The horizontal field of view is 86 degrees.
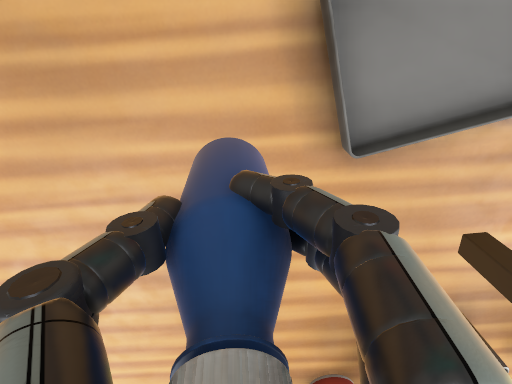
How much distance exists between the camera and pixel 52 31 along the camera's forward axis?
0.257 meters

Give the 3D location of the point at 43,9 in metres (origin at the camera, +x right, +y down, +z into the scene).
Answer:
(-0.193, -0.166, 0.249)

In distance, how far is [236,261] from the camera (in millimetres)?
89

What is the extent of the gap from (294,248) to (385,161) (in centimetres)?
24.5

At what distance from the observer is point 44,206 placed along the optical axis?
0.337 meters

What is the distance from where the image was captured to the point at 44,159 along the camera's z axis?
311mm

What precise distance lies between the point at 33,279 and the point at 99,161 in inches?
10.71

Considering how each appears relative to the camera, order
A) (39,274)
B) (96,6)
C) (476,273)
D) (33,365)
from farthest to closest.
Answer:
(476,273), (96,6), (39,274), (33,365)

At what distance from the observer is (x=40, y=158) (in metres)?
0.310

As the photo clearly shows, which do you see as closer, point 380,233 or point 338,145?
point 380,233

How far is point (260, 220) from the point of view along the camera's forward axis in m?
0.105

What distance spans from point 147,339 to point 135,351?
0.039m

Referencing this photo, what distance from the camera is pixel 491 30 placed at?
25.8 cm

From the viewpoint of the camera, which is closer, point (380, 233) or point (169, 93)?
point (380, 233)

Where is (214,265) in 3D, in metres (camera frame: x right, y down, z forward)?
(-0.013, 0.024, 0.088)

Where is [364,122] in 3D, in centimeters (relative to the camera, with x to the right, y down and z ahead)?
(11.7, -7.5, 29.4)

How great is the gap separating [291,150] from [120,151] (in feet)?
0.632

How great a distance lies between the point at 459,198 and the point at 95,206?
1.479ft

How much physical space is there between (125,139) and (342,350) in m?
0.466

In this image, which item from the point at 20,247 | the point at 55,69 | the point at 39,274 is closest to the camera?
the point at 39,274

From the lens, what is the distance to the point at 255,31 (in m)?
0.259

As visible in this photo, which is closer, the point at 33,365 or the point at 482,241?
the point at 33,365

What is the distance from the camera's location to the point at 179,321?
42.8 cm
